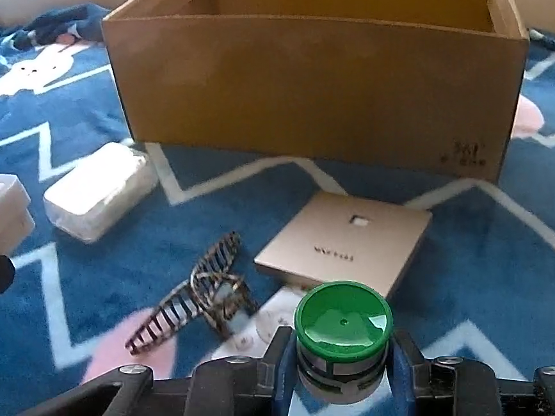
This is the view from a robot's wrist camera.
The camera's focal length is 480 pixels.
1. Determine whether the green cap is narrower than 4 centimeters.
yes
2. Please compute the straight-line distance between the green cap located at column 341, row 320 and the cardboard box located at column 362, row 58. Measure in cm.
24.5 centimeters
3. Of the green cap and the cardboard box located at column 362, row 58, which one is farther from the camera?
the cardboard box
